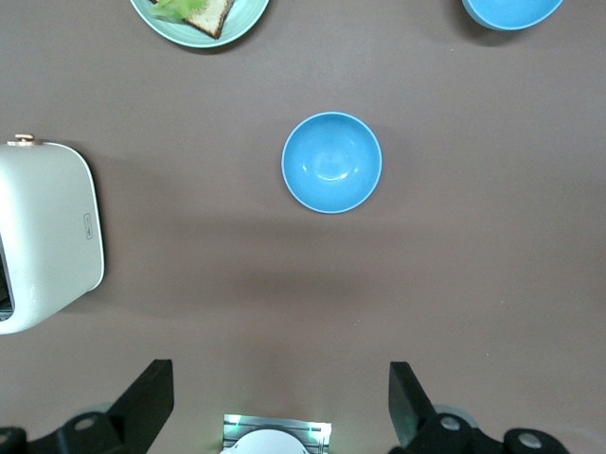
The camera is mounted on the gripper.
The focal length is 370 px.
width of the blue bowl - 136mm.
the blue bowl depth estimate - 536mm.
